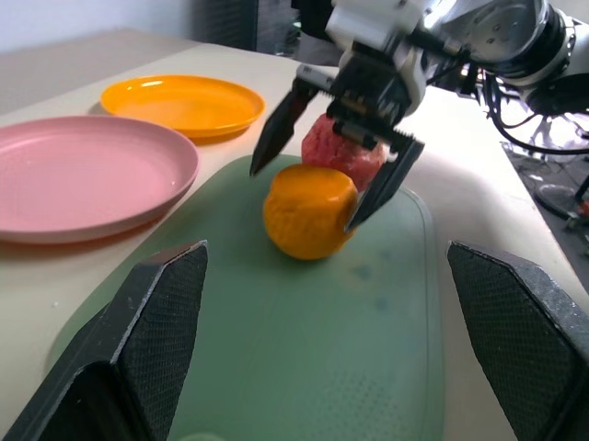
[INFO] the yellow-orange toy fruit at pixel x=308, y=209 depth: 23.0cm
[INFO] measured depth of the pink-red toy fruit at pixel x=342, y=152: 29.9cm
[INFO] d(the yellow-orange toy fruit at pixel x=308, y=209, the spot at x=420, y=345): 10.7cm
[INFO] farther object (the spot at x=579, y=322 | the spot at x=136, y=199): The spot at x=136, y=199
[INFO] the spot at x=355, y=125 distance from viewpoint: 25.9cm
[INFO] the spot at x=112, y=155 vs the spot at x=389, y=13 depth delta: 15.3cm
[INFO] nearer item, the spot at x=110, y=202 vs the spot at x=420, y=345: The spot at x=420, y=345
